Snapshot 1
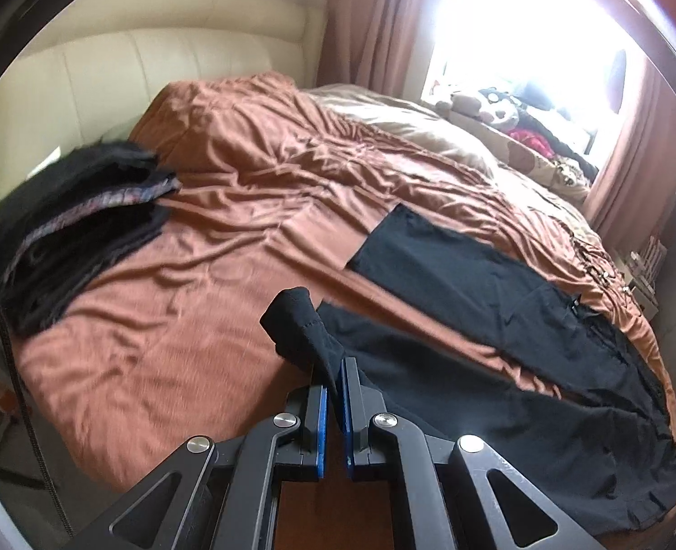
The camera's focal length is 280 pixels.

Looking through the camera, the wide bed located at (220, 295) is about 28.1 cm away.
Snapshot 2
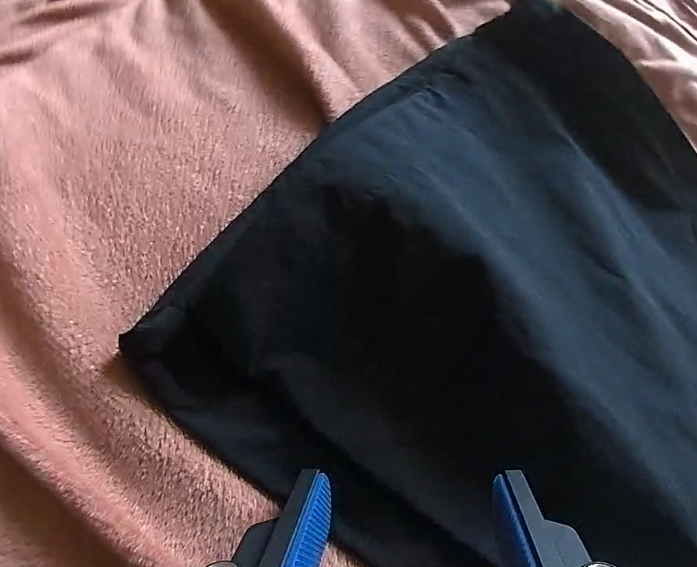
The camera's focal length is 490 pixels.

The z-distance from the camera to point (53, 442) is 9.4 cm.
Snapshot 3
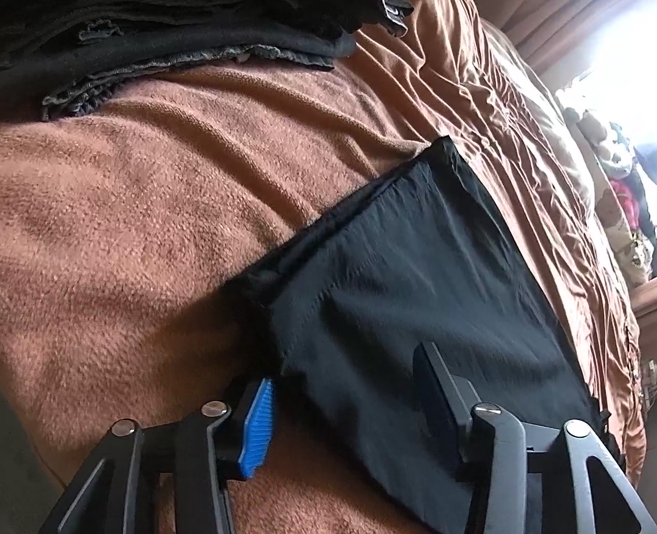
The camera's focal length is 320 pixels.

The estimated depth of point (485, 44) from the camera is 59.8 cm.
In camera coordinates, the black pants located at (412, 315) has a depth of 16.1 cm.
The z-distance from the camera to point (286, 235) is 13.8 cm.
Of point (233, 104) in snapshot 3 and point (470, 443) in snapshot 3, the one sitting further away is point (233, 104) in snapshot 3.
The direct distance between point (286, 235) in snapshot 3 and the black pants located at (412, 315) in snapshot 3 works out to 7.7 cm.
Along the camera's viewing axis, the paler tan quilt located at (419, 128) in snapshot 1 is 88.2 cm out.
